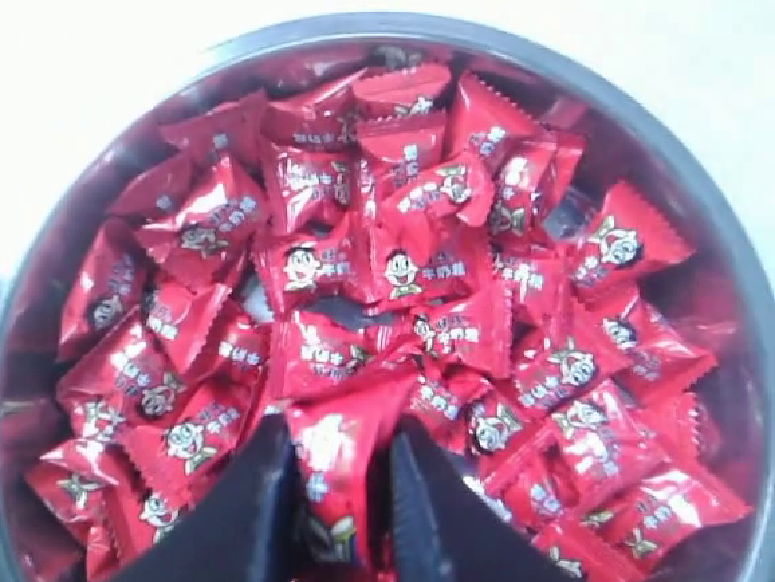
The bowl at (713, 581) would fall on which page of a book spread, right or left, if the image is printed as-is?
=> right
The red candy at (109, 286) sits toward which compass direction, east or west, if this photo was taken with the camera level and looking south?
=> east
